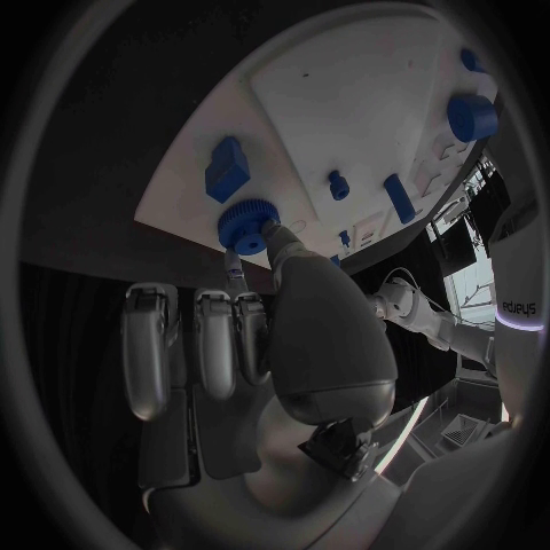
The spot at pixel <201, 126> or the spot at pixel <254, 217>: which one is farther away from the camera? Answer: The spot at pixel <254, 217>
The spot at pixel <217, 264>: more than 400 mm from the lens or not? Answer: No
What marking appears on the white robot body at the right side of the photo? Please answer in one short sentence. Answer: Dark lettering, which appears upside down, is printed on it.
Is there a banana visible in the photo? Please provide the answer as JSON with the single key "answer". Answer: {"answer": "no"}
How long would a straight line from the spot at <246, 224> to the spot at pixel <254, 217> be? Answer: 8 mm
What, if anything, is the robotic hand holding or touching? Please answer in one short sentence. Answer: The robotic hand is gripping a blue gear with its fingertips.
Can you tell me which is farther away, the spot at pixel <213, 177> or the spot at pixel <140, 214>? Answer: The spot at pixel <140, 214>
